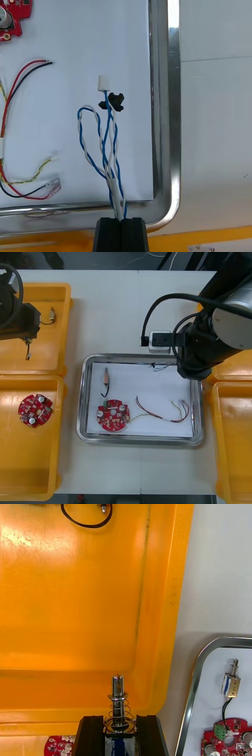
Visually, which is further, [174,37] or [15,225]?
[15,225]

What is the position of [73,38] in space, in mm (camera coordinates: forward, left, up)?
(203, 53, 88)

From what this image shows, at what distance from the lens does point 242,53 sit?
22.1 centimetres

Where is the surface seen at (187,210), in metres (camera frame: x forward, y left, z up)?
(0.258, -0.076, -0.105)

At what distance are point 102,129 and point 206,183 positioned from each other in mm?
141

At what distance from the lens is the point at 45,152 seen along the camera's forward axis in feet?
0.740

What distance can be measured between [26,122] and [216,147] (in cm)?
21.4

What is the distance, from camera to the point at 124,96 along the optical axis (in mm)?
219

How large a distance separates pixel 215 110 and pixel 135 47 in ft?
0.366

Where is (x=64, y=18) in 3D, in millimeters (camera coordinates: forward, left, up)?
(199, 60, 105)

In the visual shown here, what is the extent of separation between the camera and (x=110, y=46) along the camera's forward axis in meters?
0.207

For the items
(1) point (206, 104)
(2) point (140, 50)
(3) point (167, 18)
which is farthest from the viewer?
(1) point (206, 104)

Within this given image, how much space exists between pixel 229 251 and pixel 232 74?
193 mm

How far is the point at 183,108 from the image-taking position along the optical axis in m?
0.229

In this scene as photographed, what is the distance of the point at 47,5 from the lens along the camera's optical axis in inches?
7.70

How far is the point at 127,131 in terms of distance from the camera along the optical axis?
8.93 inches

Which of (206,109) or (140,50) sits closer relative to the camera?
(140,50)

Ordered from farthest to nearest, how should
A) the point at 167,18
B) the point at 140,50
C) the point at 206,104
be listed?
1. the point at 206,104
2. the point at 140,50
3. the point at 167,18

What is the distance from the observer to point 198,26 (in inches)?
8.32

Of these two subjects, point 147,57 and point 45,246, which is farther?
point 45,246

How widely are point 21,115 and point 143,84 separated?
13.3 centimetres

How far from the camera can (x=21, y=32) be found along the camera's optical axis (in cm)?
19.7

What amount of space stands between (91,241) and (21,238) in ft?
0.259
